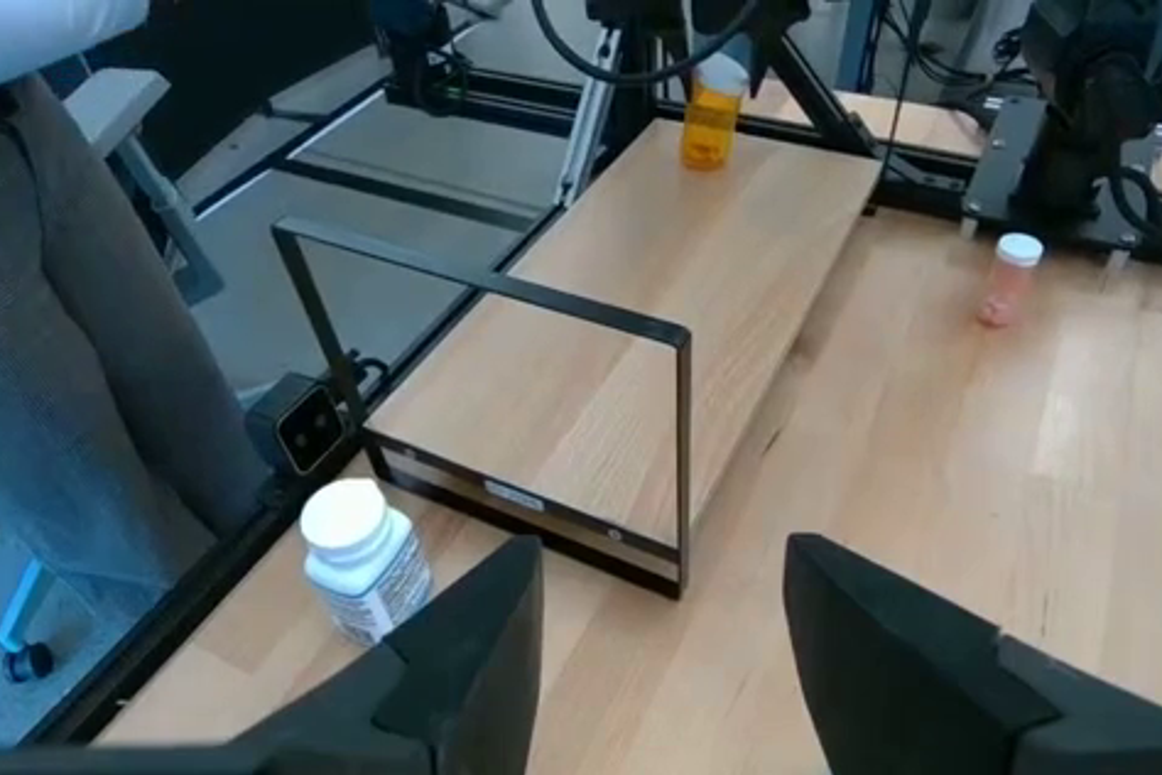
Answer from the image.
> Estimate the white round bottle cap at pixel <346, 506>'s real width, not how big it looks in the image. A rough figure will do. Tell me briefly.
Maybe 37 mm.
